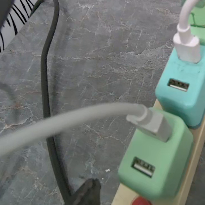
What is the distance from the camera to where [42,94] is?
26.6cm

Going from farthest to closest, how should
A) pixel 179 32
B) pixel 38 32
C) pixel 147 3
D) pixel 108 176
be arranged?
pixel 38 32 > pixel 147 3 > pixel 108 176 > pixel 179 32

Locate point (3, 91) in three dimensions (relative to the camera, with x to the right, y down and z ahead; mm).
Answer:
(-130, -18, 323)

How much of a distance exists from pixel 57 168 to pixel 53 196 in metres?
0.024

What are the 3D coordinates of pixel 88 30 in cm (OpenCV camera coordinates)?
(-1.8, -9.8, 28.5)

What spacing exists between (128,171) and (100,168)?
0.102 meters

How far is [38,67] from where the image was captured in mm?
307

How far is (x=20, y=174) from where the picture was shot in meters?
0.247

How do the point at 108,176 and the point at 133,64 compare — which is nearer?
the point at 108,176

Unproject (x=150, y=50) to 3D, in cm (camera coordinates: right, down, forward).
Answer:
(5.6, -5.8, 21.6)

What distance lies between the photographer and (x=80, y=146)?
0.219 meters

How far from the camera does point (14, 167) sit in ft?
0.836

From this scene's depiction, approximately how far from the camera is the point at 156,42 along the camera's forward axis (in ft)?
0.706

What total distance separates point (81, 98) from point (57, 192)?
90 mm

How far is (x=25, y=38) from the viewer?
0.352m

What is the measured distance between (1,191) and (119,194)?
0.154m

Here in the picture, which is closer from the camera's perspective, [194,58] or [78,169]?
[194,58]

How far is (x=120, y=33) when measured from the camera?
250mm

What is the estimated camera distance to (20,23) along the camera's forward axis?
0.439 meters

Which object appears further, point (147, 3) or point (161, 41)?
point (147, 3)

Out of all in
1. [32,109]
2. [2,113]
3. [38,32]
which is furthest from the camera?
[38,32]

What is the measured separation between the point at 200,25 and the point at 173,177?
3.33 inches

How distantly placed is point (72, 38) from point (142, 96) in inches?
5.91
